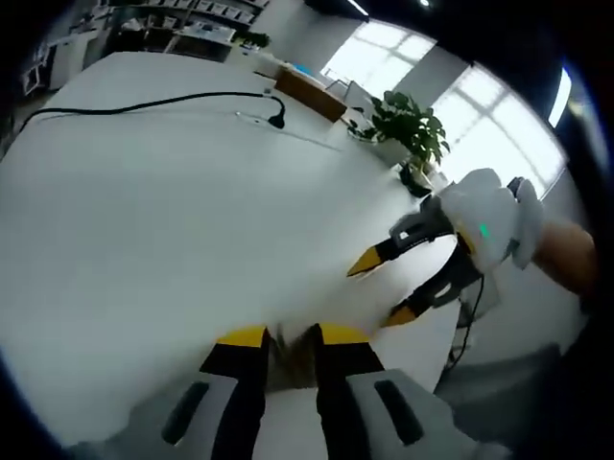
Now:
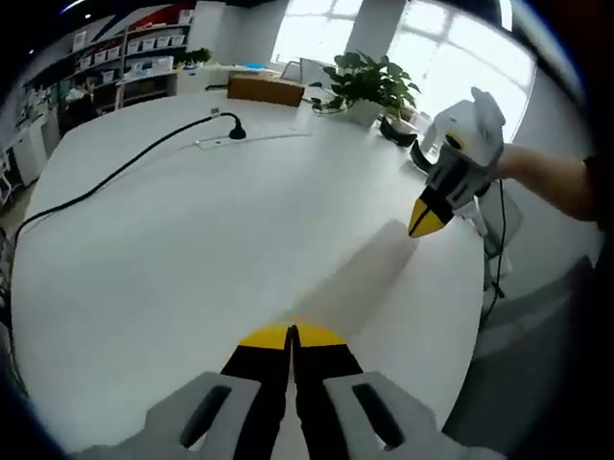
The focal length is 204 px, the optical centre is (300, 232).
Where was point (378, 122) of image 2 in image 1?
[400, 166]
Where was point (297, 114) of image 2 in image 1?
[331, 129]
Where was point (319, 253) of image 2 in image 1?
[319, 259]
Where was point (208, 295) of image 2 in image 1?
[199, 257]
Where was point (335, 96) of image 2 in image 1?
[371, 126]
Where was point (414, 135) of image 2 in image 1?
[429, 190]
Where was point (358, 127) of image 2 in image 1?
[381, 163]
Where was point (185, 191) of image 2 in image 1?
[210, 150]
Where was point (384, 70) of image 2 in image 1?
[424, 121]
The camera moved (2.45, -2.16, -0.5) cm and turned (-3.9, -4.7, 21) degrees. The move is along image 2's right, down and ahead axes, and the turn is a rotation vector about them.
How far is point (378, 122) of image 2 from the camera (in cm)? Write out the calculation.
Same point in image 1: (400, 166)
Lens distortion: too large to triangulate
Depth ≈ 82.5 cm
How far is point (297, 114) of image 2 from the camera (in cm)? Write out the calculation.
Same point in image 1: (331, 129)
Lens distortion: too large to triangulate
Depth ≈ 61.6 cm
